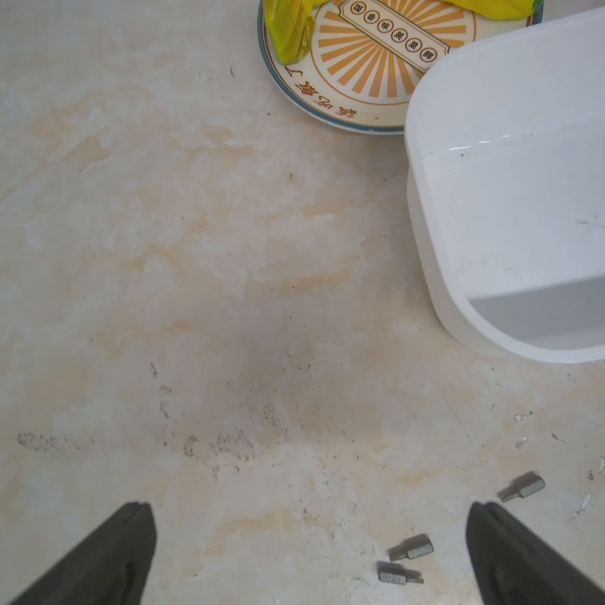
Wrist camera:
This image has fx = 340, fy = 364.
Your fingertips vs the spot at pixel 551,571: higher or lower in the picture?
The fingertips are higher in the picture.

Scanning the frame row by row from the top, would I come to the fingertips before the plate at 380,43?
No.

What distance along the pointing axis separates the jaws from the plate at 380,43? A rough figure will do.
25 centimetres from the fingertips.

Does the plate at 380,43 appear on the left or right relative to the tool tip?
It's right for the plate at 380,43.

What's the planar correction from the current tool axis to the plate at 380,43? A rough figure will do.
You'd move 6 centimetres right and 14 centimetres up.

